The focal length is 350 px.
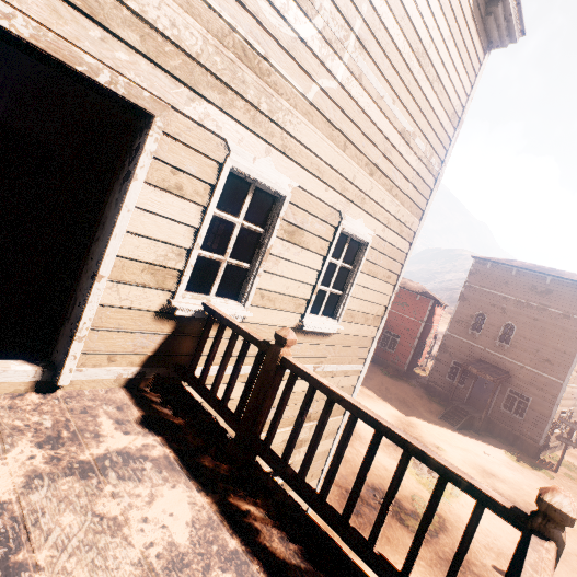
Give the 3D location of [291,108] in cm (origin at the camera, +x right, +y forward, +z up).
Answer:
(4, 360, 191)

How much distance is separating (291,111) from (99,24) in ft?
5.97

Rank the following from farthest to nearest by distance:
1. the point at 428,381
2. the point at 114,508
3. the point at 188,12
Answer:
the point at 428,381, the point at 188,12, the point at 114,508

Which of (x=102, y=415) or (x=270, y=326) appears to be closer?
(x=102, y=415)

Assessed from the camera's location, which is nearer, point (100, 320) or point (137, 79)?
point (137, 79)

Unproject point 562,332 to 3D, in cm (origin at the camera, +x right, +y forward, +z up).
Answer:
(1694, 2088, -267)

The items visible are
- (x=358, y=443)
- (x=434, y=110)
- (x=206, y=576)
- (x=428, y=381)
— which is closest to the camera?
(x=206, y=576)

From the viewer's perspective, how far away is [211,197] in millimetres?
3293

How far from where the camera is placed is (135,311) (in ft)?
10.6

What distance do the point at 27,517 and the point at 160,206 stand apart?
2.17 meters

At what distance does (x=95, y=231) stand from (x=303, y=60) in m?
2.61

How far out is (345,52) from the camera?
381 centimetres

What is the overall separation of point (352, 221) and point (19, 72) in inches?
328

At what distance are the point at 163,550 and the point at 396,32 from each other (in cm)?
565

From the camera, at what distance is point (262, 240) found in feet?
13.1

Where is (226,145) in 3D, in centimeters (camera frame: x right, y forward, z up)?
(-58, 324, 135)

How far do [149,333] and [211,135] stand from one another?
191 centimetres

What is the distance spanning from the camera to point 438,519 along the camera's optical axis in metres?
11.9

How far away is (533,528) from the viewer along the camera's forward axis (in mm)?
1640

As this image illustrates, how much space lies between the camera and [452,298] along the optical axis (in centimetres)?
6576

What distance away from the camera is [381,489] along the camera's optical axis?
12442mm

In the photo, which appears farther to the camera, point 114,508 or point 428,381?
point 428,381

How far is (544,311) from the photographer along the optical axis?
21784 mm
